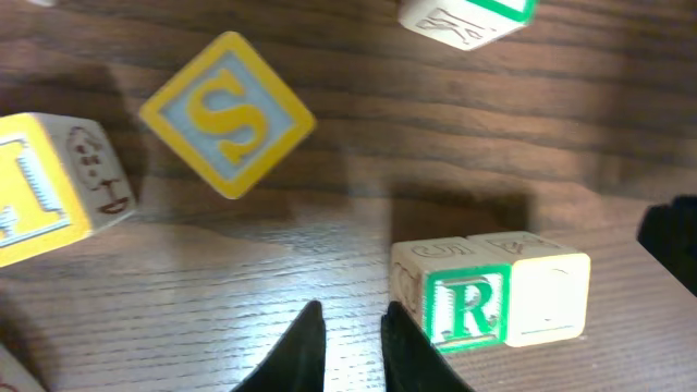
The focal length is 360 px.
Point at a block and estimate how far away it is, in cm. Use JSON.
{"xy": [225, 113], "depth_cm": 8.4}
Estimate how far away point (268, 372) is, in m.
0.062
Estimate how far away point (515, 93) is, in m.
0.135
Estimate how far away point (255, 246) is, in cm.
12.1
